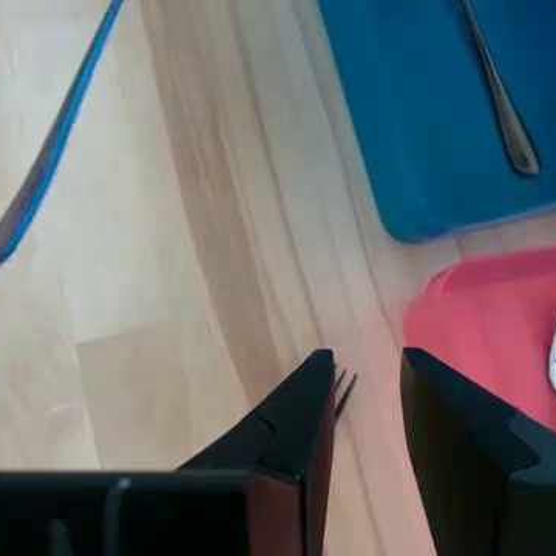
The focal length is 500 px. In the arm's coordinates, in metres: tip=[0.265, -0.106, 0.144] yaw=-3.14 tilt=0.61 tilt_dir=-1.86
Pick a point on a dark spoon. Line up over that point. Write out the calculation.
Dark spoon: at (499, 107)
Where the gripper would land: (288, 383)
Error right in the image ≈ 0.124 m
Error up in the image ≈ 0.165 m
Image right, in the arm's axes = (cos(yaw), sin(yaw)) = (cos(-3.14), sin(-3.14)) = (-1.000, -0.002)
Image up, in the arm's axes = (-sin(yaw), cos(yaw)) = (0.002, -1.000)
Move = error right × image right + error up × image up = 0.124 × (-1.000, -0.002) + 0.165 × (0.002, -1.000) = (-0.124, -0.165) m
New position = tip + move = (0.265, -0.106) + (-0.124, -0.165) = (0.141, -0.271) m
Distance to move = √((-0.124)² + (-0.165)²) = 0.206 m
Lined up before moving (within 0.02 m)? 0.206 ≥ 0.02, so no
